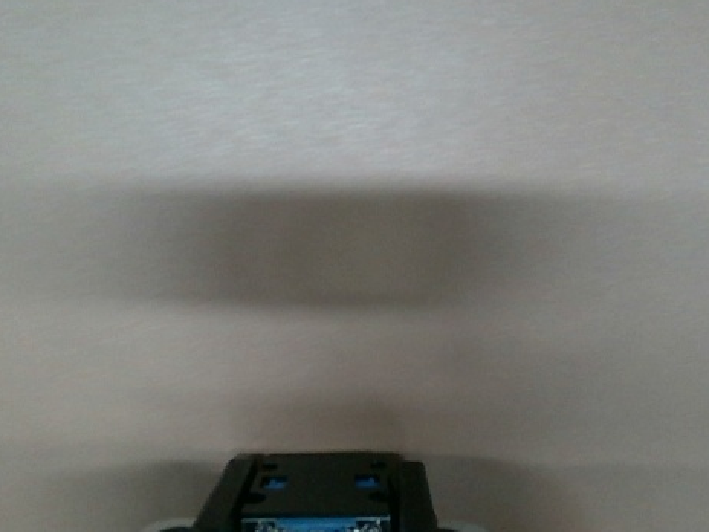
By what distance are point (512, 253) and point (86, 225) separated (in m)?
0.105

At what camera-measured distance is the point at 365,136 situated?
0.463 ft

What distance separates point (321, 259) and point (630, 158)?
3.13 inches

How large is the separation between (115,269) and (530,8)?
117 millimetres

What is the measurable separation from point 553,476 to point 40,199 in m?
0.151

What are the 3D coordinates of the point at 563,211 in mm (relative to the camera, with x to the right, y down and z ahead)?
(52, -13, 146)

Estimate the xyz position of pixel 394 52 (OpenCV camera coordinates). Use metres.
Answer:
(0.009, -0.049, 0.137)

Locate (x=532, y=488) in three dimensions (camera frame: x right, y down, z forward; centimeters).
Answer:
(4.9, 6.1, 16.1)

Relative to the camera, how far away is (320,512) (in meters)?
0.130

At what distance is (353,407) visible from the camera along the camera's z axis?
0.155 metres

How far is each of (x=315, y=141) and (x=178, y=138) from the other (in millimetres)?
32

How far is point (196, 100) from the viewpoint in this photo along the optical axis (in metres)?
0.139

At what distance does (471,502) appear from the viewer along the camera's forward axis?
162 mm

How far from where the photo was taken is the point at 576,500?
0.533 feet

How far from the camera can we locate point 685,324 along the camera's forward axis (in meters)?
0.153

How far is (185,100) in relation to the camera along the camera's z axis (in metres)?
0.139

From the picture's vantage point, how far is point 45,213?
0.143m

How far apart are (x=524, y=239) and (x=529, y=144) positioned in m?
0.023
